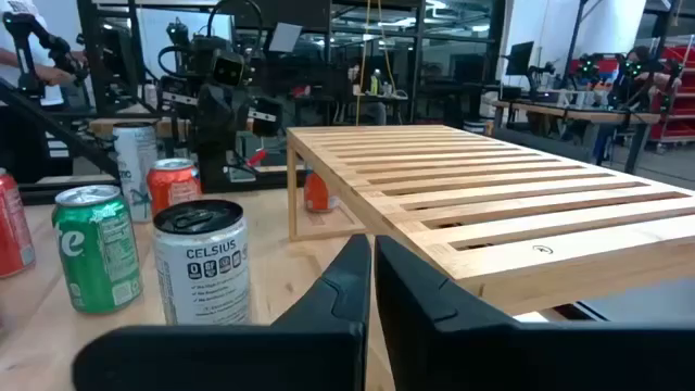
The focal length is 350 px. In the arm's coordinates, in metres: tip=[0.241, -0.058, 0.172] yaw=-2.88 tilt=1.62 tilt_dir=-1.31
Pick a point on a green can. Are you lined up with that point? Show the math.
Green can: at (92, 224)
Spot straight below the gripper: (372, 328)
Gap right in the image ≈ -0.244 m
Gap up in the image ≈ 0.205 m
Image right, in the arm's axes = (cos(yaw), sin(yaw)) = (cos(-2.88), sin(-2.88)) = (-0.966, -0.259)
Image up, in the arm's axes = (-sin(yaw), cos(yaw)) = (0.259, -0.966)
Move = gap right × image right + gap up × image up = -0.244 × (-0.966, -0.259) + 0.205 × (0.259, -0.966) = (0.289, -0.135) m
Goal = tip + move = (0.241, -0.058) + (0.289, -0.135) = (0.530, -0.193) m
Length of the move = √(0.289² + (-0.135)²) = 0.319 m
Lined up (within 0.02 m)? 0.319 ≥ 0.02, so no
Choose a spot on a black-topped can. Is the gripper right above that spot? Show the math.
Black-topped can: at (201, 234)
Spot straight below the gripper: (372, 328)
Gap right in the image ≈ -0.092 m
Gap up in the image ≈ 0.088 m
Image right, in the arm's axes = (cos(yaw), sin(yaw)) = (cos(-2.88), sin(-2.88)) = (-0.966, -0.259)
Image up, in the arm's axes = (-sin(yaw), cos(yaw)) = (0.259, -0.966)
Move = gap right × image right + gap up × image up = -0.092 × (-0.966, -0.259) + 0.088 × (0.259, -0.966) = (0.112, -0.061) m
Goal = tip + move = (0.241, -0.058) + (0.112, -0.061) = (0.353, -0.119) m
Length of the move = √(0.112² + (-0.061)²) = 0.128 m
Lined up (within 0.02 m)? 0.128 ≥ 0.02, so no
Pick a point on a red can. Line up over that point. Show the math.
Red can: at (172, 175)
Spot straight below the gripper: (372, 328)
Gap right in the image ≈ -0.230 m
Gap up in the image ≈ 0.339 m
Image right, in the arm's axes = (cos(yaw), sin(yaw)) = (cos(-2.88), sin(-2.88)) = (-0.966, -0.259)
Image up, in the arm's axes = (-sin(yaw), cos(yaw)) = (0.259, -0.966)
Move = gap right × image right + gap up × image up = -0.230 × (-0.966, -0.259) + 0.339 × (0.259, -0.966) = (0.310, -0.268) m
Goal = tip + move = (0.241, -0.058) + (0.310, -0.268) = (0.551, -0.326) m
Length of the move = √(0.310² + (-0.268)²) = 0.410 m
Lined up to begin with (within 0.02 m)? 0.410 ≥ 0.02, so no
